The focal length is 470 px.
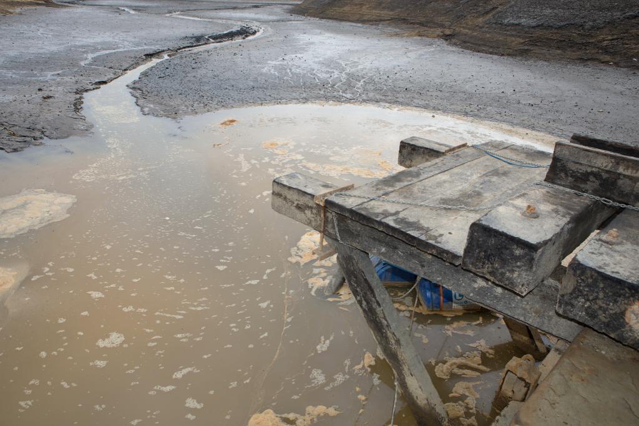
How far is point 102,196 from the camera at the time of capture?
5.57m

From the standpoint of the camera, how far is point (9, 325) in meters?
3.63

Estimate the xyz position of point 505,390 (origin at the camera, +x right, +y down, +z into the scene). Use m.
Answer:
(1.17, 1.11, 2.97)

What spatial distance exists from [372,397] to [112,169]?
4.75 metres

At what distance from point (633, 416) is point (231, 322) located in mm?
2804

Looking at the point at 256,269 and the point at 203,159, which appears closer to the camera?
the point at 256,269

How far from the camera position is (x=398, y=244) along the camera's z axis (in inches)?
89.7

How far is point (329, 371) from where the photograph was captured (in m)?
3.41

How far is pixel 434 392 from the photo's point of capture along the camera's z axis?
2.75 m

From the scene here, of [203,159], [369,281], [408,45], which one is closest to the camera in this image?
[369,281]

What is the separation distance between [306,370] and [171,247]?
6.62 ft

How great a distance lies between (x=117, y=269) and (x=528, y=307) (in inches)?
138

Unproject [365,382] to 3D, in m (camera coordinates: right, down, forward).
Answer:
(0.32, 1.20, 3.35)

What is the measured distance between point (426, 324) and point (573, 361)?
2106 mm

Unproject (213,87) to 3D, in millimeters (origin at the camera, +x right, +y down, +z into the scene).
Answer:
(-2357, -2792, 10500)

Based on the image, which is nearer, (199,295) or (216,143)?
(199,295)

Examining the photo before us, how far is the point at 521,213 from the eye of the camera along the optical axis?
1998 mm

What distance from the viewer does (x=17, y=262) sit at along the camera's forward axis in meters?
4.33

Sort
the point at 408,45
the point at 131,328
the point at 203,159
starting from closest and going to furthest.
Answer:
1. the point at 131,328
2. the point at 203,159
3. the point at 408,45

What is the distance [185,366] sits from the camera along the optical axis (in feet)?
11.0

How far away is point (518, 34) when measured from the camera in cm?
1481

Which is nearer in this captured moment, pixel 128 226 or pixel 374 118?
pixel 128 226

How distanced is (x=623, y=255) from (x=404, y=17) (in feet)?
71.1
